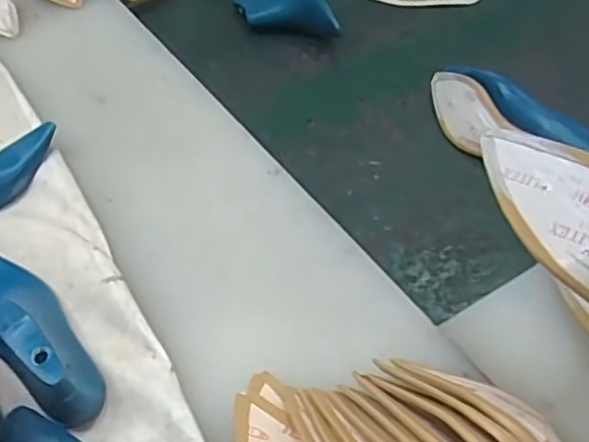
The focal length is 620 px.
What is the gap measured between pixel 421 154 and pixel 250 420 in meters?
0.45

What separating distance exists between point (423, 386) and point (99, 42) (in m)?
0.77

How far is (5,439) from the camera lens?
1.606 ft

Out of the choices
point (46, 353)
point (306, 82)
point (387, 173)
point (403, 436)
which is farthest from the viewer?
point (306, 82)

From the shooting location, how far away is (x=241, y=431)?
484mm

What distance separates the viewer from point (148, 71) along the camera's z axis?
90.8 cm

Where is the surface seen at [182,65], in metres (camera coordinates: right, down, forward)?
(-0.171, -0.238, 0.930)

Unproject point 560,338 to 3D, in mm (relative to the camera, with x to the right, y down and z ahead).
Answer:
(222, 98, 529)

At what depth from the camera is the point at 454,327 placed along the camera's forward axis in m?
0.56

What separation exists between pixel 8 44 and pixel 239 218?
2.030 ft

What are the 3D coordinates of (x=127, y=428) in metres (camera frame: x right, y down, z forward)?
(-0.140, 0.174, 0.519)

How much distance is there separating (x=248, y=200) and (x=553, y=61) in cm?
53.5

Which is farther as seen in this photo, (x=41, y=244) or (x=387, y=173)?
(x=387, y=173)

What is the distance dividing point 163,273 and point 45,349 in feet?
0.53

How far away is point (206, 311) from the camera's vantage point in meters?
0.60

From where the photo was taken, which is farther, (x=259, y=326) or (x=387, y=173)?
(x=387, y=173)

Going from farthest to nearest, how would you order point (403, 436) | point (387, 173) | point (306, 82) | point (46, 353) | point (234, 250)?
1. point (306, 82)
2. point (387, 173)
3. point (234, 250)
4. point (46, 353)
5. point (403, 436)

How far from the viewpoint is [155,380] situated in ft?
1.76

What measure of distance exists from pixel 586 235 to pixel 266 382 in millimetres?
282

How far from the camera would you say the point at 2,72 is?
3.032 feet

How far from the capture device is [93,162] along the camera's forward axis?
783 millimetres

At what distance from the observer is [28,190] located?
2.447 feet

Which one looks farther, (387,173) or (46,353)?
(387,173)
